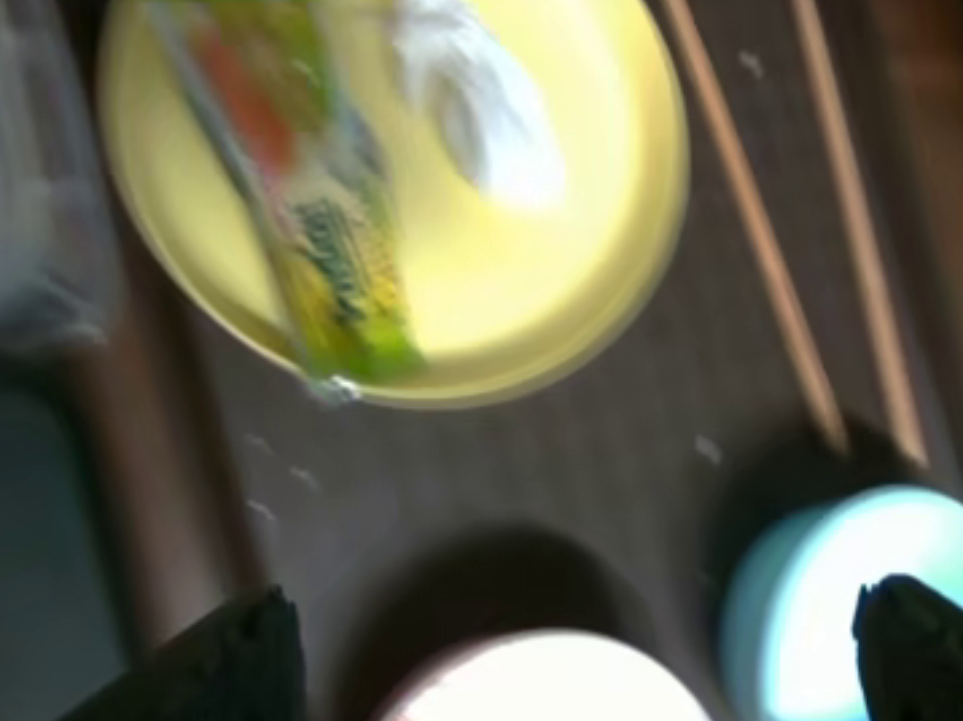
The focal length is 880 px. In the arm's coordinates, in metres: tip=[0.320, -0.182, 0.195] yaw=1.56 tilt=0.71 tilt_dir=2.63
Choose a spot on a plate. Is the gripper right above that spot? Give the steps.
Plate: pixel (525, 283)
Spot straight below the gripper: (329, 507)
Offset right in the image ≈ 0.061 m
Offset up in the image ≈ 0.076 m
Image right, in the arm's axes = (cos(yaw), sin(yaw)) = (cos(1.56), sin(1.56)) = (0.011, 1.000)
Image up, in the arm's axes = (-sin(yaw), cos(yaw)) = (-1.000, 0.011)
Move = offset right × image right + offset up × image up = 0.061 × (0.011, 1.000) + 0.076 × (-1.000, 0.011) = (-0.075, 0.062) m
Goal = tip + move = (0.320, -0.182) + (-0.075, 0.062) = (0.245, -0.120) m
Length of the move = √((-0.075)² + 0.062²) = 0.097 m
Lined up (within 0.02 m)? 0.097 ≥ 0.02, so no
